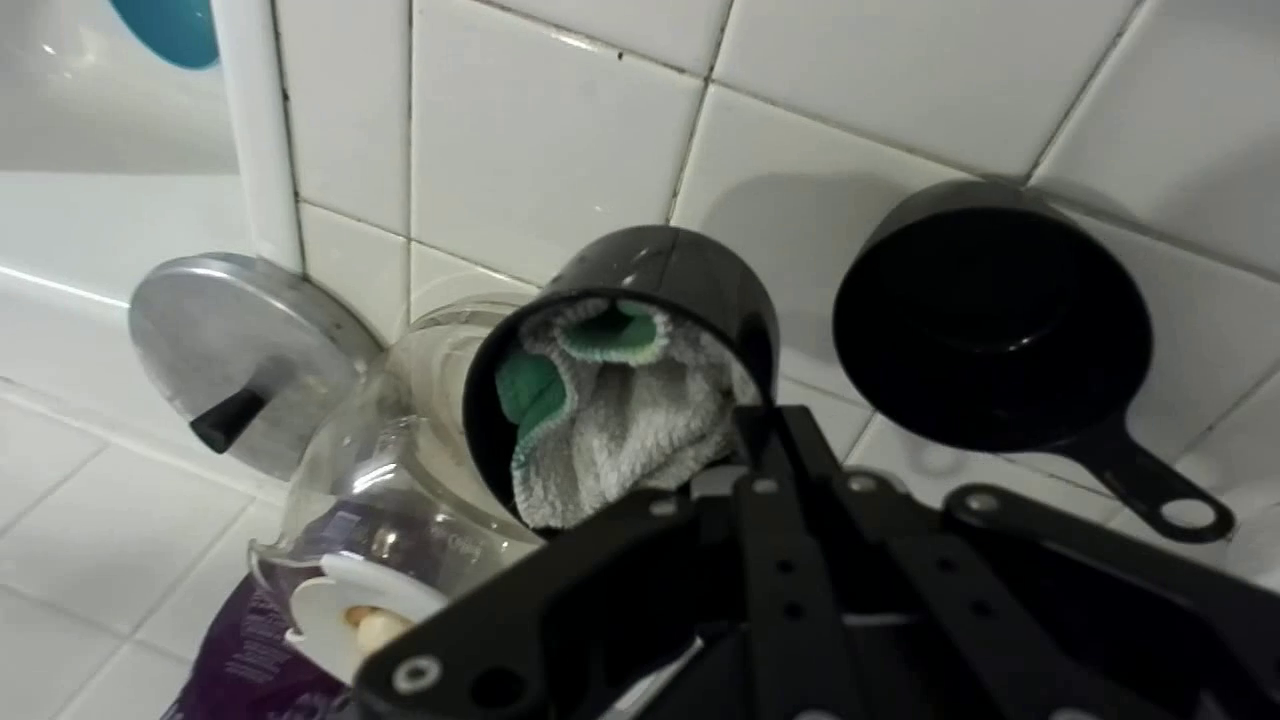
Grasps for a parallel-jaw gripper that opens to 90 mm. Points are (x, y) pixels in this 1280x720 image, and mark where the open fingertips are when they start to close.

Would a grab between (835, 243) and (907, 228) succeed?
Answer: No

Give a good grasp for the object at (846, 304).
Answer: [[1038, 265], [1179, 317]]

